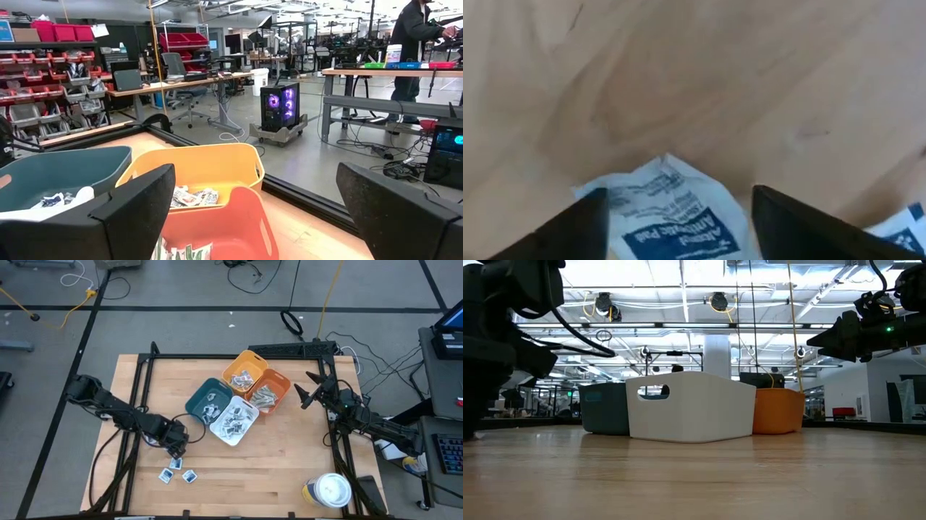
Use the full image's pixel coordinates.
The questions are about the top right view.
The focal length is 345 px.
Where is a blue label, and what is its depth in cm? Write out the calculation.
Pixel: (669, 225)
Edge pixels: (635, 255), (726, 229)
Size in the image = sqrt((726 - 635)**2 + (255 - 229)**2) = 95 px
Physical size ~ 3.2 cm
Depth = focal length * physical size / size in the image = 345 * 3.2 / 95 = 11.6 cm
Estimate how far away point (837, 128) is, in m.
0.104
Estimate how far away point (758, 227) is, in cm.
10.1
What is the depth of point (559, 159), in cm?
10.4
